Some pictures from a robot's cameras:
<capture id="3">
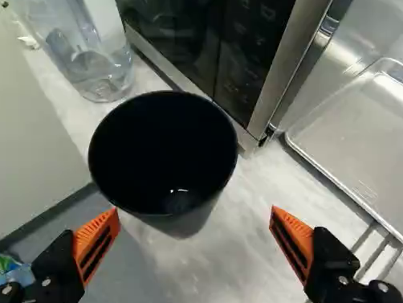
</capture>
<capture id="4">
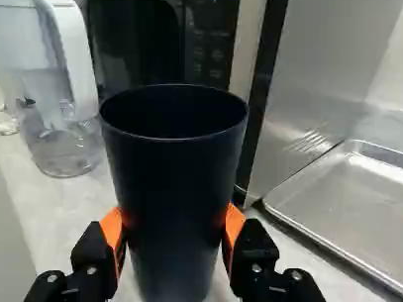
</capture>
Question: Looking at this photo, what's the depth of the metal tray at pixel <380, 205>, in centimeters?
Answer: approximately 37.2 cm

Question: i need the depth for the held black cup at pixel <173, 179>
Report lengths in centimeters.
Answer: approximately 10.5 cm

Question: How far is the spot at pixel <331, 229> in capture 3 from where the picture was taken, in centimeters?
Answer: approximately 25.0 cm

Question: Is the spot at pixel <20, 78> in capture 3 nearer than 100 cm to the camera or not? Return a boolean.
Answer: true

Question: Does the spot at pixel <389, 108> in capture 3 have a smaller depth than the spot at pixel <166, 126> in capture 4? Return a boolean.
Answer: false

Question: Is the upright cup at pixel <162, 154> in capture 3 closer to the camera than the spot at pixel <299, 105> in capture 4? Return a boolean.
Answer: true

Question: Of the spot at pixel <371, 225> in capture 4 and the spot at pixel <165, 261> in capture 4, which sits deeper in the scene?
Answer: the spot at pixel <371, 225> in capture 4

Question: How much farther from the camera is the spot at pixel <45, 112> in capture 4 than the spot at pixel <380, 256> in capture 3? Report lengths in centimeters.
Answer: 8.2 cm

